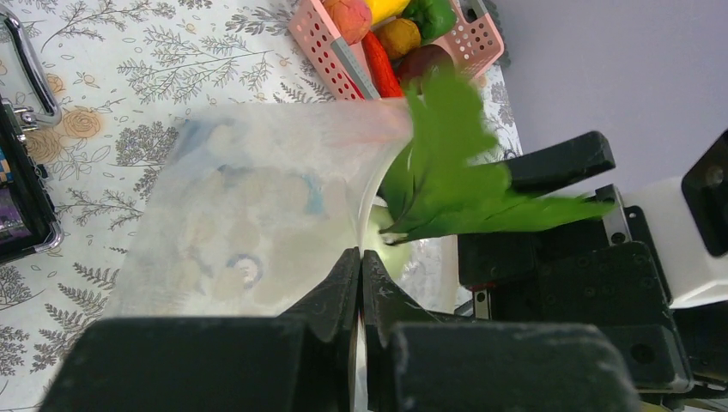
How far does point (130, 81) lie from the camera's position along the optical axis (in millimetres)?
361

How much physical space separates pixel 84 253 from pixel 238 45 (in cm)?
27.2

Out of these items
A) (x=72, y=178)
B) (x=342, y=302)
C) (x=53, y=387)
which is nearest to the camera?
(x=53, y=387)

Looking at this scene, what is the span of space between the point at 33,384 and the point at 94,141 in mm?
212

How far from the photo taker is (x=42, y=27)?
0.327 m

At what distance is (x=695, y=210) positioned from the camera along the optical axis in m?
0.157

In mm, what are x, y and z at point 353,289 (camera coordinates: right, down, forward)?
(-3, 22, 101)

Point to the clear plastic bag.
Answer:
[257, 215]

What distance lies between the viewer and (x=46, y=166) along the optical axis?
12.52 inches

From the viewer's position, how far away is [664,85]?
57.3 centimetres

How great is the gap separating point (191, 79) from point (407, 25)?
0.304 m

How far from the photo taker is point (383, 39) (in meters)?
0.521

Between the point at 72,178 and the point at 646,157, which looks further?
the point at 646,157

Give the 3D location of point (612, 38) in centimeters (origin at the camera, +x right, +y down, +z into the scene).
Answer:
(41.0, -28.5, 60.6)

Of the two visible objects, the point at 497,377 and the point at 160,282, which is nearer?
the point at 497,377

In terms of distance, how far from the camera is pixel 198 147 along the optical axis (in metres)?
0.375

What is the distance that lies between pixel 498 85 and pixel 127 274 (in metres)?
0.679

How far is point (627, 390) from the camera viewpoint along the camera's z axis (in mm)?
31
